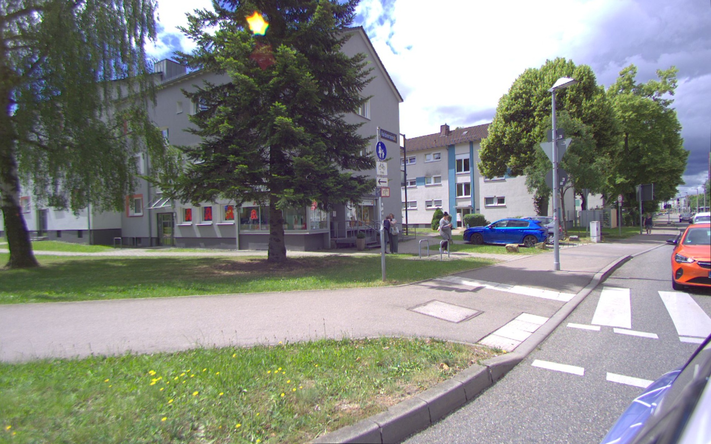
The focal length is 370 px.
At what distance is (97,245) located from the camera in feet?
77.9

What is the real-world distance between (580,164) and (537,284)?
63.8 ft

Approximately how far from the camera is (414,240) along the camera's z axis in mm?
21904

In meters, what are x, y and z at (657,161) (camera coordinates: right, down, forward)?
(33.71, -5.98, 40.32)

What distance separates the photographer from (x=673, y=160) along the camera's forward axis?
36.0 m

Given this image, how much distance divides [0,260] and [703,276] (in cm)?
2421

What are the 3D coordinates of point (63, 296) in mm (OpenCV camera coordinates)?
(-5325, 1399, 6814)

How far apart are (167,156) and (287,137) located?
843 cm

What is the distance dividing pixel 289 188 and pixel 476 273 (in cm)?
512

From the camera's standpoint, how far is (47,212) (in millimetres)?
28077

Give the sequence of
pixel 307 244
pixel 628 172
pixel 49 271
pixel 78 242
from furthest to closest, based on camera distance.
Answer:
pixel 628 172 > pixel 78 242 > pixel 307 244 > pixel 49 271

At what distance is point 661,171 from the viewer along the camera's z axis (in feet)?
121

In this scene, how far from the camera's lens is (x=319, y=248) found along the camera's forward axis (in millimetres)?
18122

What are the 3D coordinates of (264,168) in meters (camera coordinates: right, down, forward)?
(-2.39, -1.30, 10.13)

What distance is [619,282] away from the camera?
29.4 ft

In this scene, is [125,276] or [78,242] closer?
[125,276]

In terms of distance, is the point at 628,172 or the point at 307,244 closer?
the point at 307,244

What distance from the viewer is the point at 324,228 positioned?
1800 centimetres

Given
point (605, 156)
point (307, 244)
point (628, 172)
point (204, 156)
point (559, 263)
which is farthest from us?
point (628, 172)

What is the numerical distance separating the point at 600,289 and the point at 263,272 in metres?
8.10

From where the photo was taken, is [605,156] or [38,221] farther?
[38,221]

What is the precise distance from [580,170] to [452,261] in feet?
58.1

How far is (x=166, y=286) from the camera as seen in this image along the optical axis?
25.5ft
